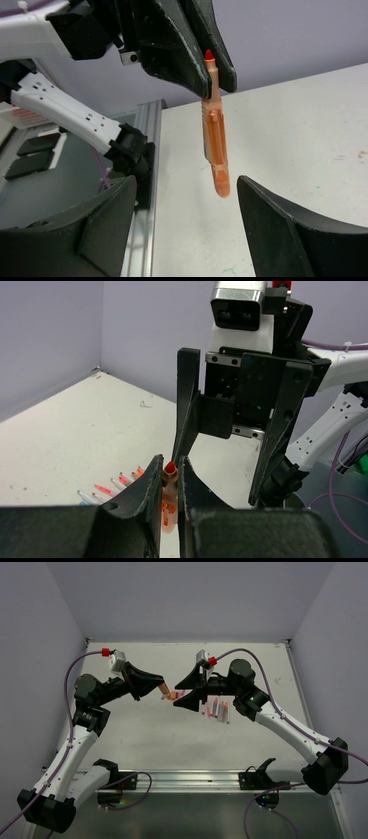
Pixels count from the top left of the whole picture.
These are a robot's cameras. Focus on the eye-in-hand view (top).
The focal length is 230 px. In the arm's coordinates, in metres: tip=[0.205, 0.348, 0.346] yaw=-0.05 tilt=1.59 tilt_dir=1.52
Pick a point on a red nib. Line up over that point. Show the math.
Red nib: pixel (208, 55)
Going straight down, the gripper lands at: (229, 273)
Offset right in the picture ≈ 0.025 m, ignoring height (the point only appears left of the landing spot because of the viewpoint)
Offset up in the picture ≈ 0.045 m
Picture right, in the arm's axes = (cos(yaw), sin(yaw)) = (cos(-0.05), sin(-0.05)) = (0.999, -0.050)
Picture up, in the arm's axes = (-sin(yaw), cos(yaw)) = (0.050, 0.999)
Move = offset right × picture right + offset up × picture up = 0.025 × (0.999, -0.050) + 0.045 × (0.050, 0.999) = (0.027, 0.044) m
Goal = tip + move = (0.205, 0.348) + (0.027, 0.044) = (0.232, 0.392) m
Distance to move = √(0.027² + 0.044²) = 0.052 m
Already lined up (within 0.02 m)? 0.052 ≥ 0.02, so no
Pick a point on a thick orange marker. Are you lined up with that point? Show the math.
Thick orange marker: pixel (214, 138)
Going straight down, the gripper lands at: (229, 273)
Offset right in the picture ≈ 0.021 m, ignoring height (the point only appears left of the landing spot because of the viewpoint)
Offset up in the picture ≈ 0.017 m
Picture right, in the arm's axes = (cos(yaw), sin(yaw)) = (cos(-0.05), sin(-0.05)) = (0.999, -0.050)
Picture up, in the arm's axes = (-sin(yaw), cos(yaw)) = (0.050, 0.999)
Move = offset right × picture right + offset up × picture up = 0.021 × (0.999, -0.050) + 0.017 × (0.050, 0.999) = (0.022, 0.016) m
Goal = tip + move = (0.205, 0.348) + (0.022, 0.016) = (0.227, 0.364) m
Distance to move = √(0.022² + 0.016²) = 0.027 m
Lined up (within 0.02 m)? 0.027 ≥ 0.02, so no
